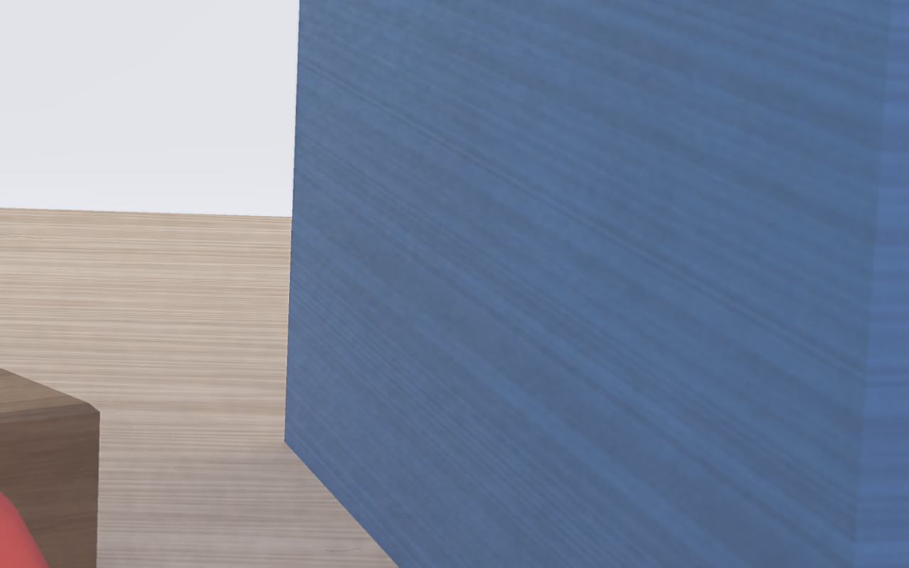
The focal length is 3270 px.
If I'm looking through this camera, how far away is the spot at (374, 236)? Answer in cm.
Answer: 59.4
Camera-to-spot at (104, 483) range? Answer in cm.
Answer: 62.8
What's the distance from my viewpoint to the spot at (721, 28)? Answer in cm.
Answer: 41.6
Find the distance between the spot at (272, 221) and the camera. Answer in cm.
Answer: 93.6
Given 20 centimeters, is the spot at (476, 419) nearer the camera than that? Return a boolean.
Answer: False
